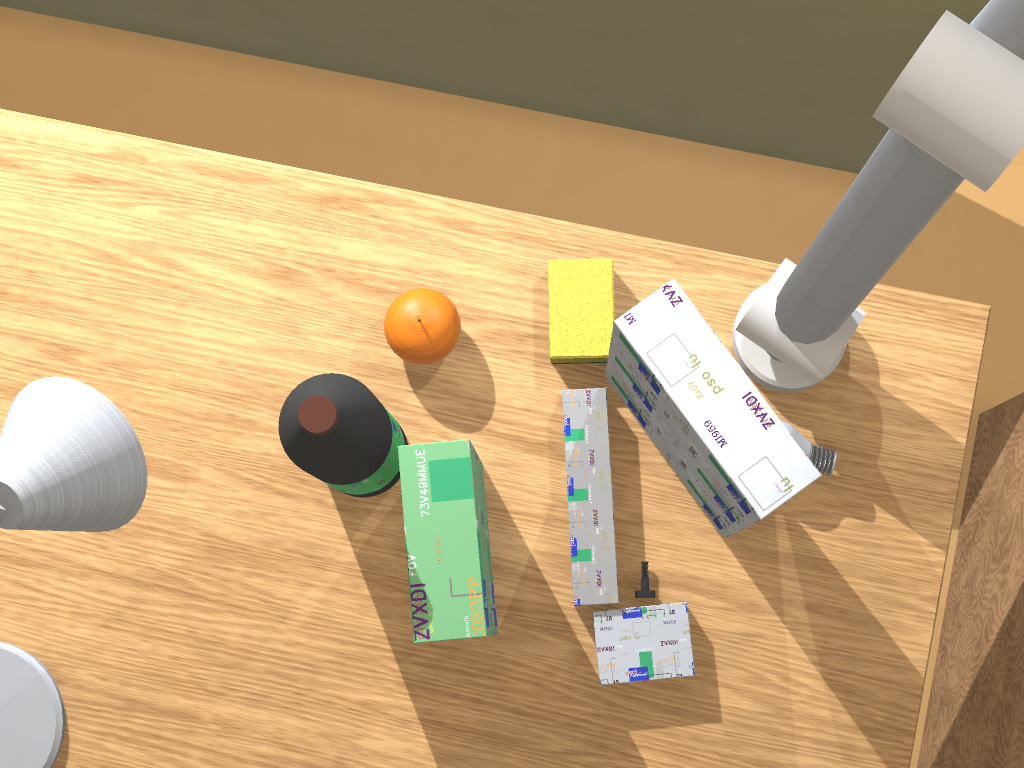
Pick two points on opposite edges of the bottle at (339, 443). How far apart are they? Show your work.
True size ≈ 8.4 cm
Edges: (319, 479), (370, 391)
Size in the image = sqrt((370 - 319)^2 + (479 - 391)^2) = 102 px
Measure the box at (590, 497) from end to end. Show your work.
True size ≈ 20.2 cm
Edges: (584, 389), (596, 604)
Size in the image = sqrt((596 - 584)^2 + (604 - 389)^2) = 215 px
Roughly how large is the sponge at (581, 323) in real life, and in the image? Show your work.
True size ≈ 10.0 cm
Edges: (580, 259), (582, 362)
Size in the image = sqrt((582 - 580)^2 + (362 - 259)^2) = 103 px
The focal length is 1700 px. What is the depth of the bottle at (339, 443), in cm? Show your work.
Depth = focal length * true size / size in the image = 1700 * 8.4 / 102 = 140.0 cm
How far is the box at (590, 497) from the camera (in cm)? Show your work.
Depth = focal length * true size / size in the image = 1700 * 20.2 / 215 = 159.7 cm
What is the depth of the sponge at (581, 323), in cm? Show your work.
Depth = focal length * true size / size in the image = 1700 * 10.0 / 103 = 165.0 cm
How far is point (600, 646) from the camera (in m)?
1.59
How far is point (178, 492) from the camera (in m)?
1.65
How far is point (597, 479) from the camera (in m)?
1.60
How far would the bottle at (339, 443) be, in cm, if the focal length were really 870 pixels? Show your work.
Depth = focal length * true size / size in the image = 870 * 8.4 / 102 = 71.6 cm
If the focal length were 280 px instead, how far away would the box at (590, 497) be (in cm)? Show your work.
Depth = focal length * true size / size in the image = 280 * 20.2 / 215 = 26.3 cm
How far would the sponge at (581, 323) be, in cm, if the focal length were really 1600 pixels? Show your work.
Depth = focal length * true size / size in the image = 1600 * 10.0 / 103 = 155.3 cm
